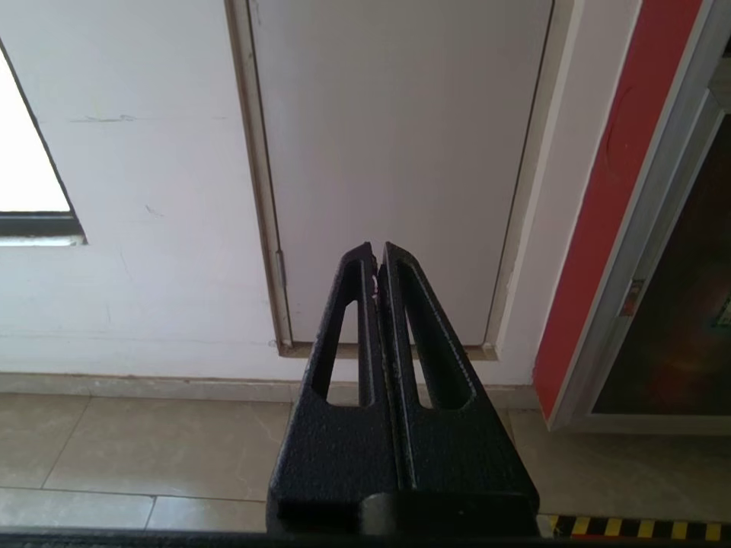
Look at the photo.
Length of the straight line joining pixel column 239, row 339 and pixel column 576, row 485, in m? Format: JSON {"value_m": 0.94}
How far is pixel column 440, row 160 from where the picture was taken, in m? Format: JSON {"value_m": 1.01}
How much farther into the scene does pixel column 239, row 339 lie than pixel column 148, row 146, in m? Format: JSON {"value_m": 0.34}
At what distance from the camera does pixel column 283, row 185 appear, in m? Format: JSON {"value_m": 1.06}
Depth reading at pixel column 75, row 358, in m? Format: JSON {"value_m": 1.40}
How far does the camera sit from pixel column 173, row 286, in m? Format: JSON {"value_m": 1.21}
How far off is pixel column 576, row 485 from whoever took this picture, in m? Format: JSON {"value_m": 1.25}
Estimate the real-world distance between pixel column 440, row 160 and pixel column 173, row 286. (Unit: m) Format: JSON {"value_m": 0.71}
